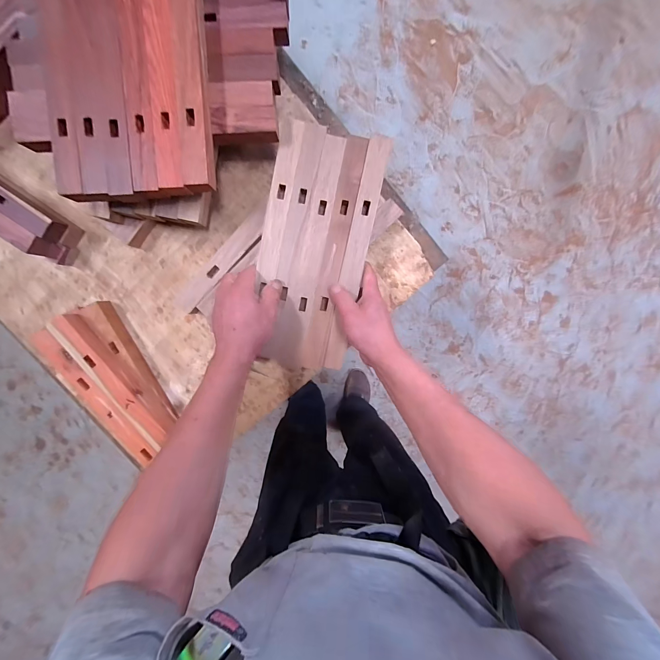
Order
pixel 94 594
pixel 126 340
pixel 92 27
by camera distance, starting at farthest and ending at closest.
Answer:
1. pixel 126 340
2. pixel 92 27
3. pixel 94 594

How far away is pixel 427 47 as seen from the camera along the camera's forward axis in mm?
1119

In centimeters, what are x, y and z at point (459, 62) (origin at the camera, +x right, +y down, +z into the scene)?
(47.0, -97.0, 112.8)

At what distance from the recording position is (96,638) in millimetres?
211

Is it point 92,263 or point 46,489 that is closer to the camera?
point 92,263

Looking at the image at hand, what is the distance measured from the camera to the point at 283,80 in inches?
18.61

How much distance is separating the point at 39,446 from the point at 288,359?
138.5cm

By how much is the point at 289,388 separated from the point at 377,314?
0.214m

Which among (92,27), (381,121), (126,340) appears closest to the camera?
(92,27)

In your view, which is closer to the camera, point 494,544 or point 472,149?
point 494,544

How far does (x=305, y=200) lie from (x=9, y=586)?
2.024 metres

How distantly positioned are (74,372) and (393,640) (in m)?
0.494

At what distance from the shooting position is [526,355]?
1.252 meters

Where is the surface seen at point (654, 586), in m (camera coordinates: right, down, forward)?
(1.399, 1.105, 1.339)

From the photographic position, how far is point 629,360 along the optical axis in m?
1.247

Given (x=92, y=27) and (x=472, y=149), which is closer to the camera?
(x=92, y=27)

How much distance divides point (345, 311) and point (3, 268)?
543 mm

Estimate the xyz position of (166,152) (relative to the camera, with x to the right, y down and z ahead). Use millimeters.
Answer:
(-192, -209, 365)

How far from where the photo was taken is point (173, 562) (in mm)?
271

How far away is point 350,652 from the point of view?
19.5 cm

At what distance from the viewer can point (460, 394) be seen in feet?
4.144

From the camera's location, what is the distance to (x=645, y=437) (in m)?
1.273

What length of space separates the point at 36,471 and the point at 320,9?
2.045 meters
